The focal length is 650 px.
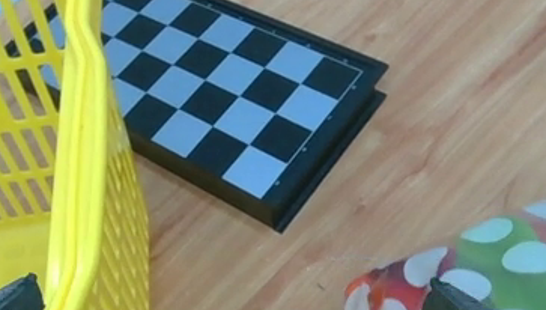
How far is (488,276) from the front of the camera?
1.072 ft

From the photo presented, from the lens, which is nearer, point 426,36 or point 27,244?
point 27,244

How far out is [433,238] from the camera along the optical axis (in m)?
0.477

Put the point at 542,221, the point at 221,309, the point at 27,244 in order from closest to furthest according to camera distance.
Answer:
the point at 542,221
the point at 221,309
the point at 27,244

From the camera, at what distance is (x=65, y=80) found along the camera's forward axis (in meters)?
0.279

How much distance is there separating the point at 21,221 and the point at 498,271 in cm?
36.1

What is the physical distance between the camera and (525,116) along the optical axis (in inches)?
21.05

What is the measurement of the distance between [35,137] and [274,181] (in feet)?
0.582

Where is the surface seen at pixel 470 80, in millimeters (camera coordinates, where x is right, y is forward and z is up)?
(164, 562, 61)

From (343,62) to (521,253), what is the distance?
25.3cm

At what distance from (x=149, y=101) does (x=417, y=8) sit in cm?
26.4

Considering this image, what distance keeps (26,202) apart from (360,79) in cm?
28.1

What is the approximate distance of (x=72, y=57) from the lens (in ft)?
0.933

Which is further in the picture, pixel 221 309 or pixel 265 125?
pixel 265 125

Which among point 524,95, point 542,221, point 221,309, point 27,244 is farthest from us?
point 524,95

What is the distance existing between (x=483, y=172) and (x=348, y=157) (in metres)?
0.104

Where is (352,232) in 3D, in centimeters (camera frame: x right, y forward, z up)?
(5.9, 48.7, -5.8)

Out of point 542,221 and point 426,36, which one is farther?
point 426,36

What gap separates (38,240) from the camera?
502mm

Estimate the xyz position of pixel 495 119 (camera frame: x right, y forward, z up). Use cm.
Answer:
(17.8, 53.6, 2.7)

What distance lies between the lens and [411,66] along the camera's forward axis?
0.578 metres

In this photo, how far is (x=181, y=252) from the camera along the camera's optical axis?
491mm

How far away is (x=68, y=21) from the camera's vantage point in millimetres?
292
